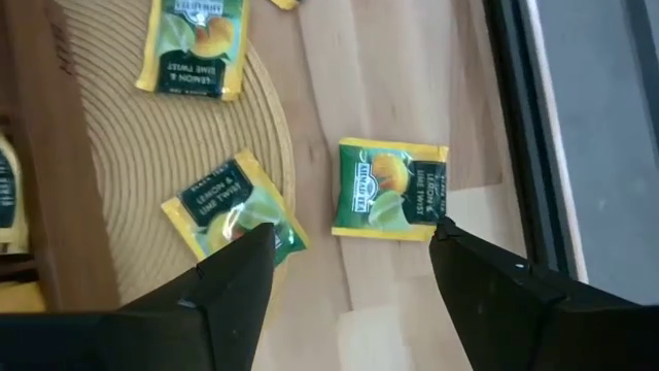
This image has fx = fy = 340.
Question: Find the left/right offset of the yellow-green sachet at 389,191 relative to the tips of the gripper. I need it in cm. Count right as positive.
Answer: 3.0

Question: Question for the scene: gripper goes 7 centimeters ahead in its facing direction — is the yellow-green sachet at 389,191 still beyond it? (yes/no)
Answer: yes

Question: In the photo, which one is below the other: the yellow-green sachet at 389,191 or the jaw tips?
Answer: the jaw tips

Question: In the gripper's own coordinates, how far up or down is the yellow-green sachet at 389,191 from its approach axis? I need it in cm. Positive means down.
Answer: 2.8

